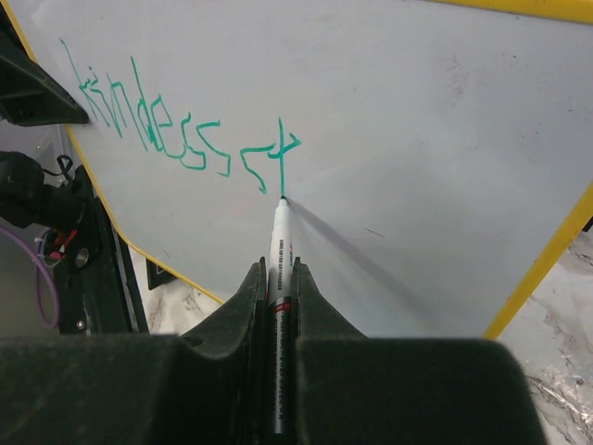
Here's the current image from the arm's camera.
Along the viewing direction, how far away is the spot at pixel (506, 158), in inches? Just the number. 4.9
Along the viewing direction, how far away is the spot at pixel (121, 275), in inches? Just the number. 20.2
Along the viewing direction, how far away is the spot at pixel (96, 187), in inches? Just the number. 13.8
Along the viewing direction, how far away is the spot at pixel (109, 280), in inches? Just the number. 20.0
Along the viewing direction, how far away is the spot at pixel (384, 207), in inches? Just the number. 6.6
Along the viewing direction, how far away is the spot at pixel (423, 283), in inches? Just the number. 7.2
